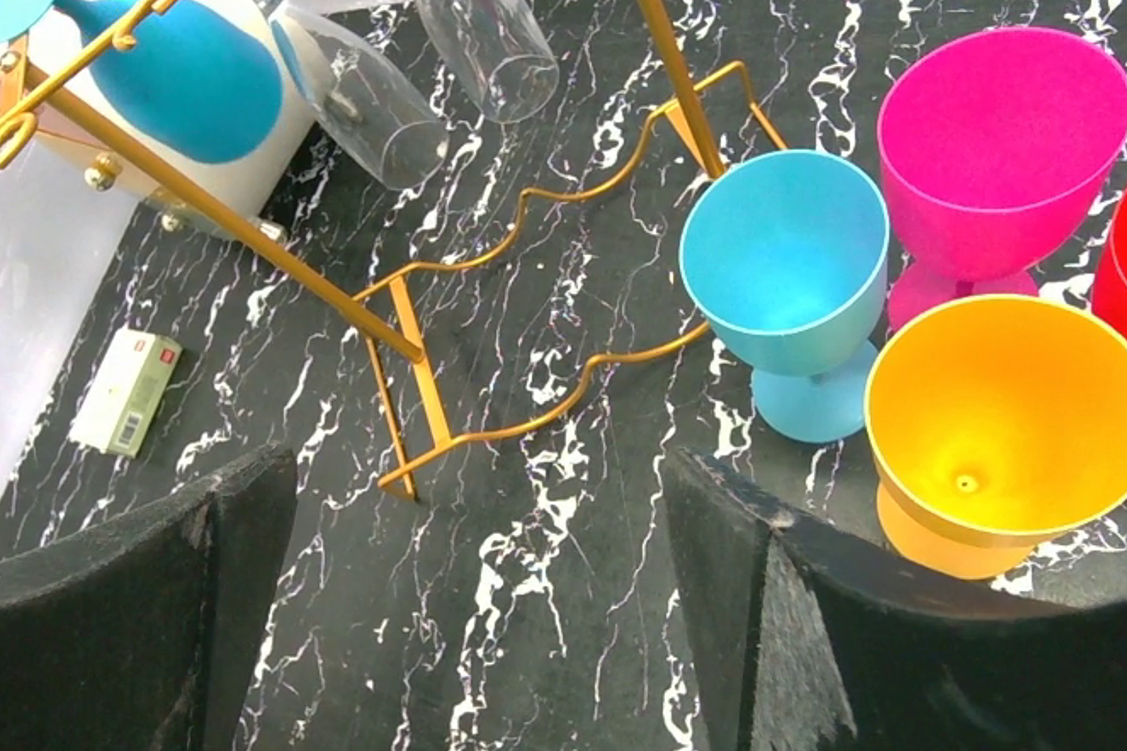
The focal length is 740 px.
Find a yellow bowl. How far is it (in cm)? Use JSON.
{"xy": [1010, 398], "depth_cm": 29.7}
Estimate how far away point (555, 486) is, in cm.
48.2
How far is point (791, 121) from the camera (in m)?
0.506
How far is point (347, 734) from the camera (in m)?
0.483
